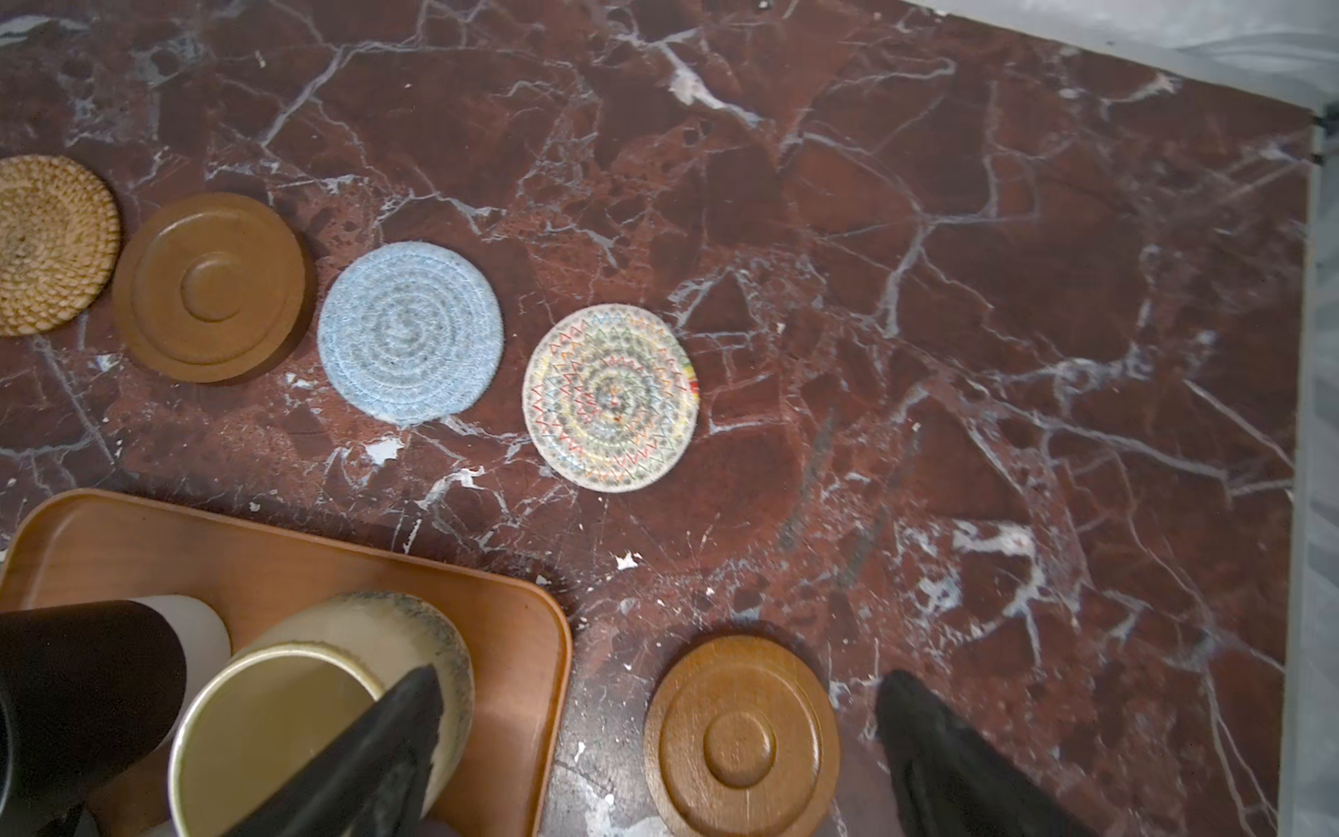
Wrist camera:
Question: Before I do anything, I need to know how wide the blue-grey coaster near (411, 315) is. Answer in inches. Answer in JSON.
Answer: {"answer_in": 4.2}

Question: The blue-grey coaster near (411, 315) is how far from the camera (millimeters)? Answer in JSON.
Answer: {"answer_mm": 285}

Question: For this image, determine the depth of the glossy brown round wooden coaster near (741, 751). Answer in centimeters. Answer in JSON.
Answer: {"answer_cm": 26.4}

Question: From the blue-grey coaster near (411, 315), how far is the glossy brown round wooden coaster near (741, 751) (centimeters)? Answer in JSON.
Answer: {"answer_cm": 30.5}

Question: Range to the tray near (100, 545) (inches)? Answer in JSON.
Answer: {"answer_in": 10.5}

